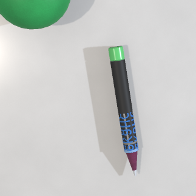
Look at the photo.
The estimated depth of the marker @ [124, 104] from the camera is 39.3 cm.
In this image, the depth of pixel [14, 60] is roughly 40.8 cm.
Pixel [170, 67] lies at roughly 39.8 cm from the camera.
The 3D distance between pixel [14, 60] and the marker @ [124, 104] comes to 11.3 cm.
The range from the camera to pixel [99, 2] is 39.1 cm.
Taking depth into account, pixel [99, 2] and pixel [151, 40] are 6.1 cm apart.
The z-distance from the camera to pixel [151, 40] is 39.4 cm.
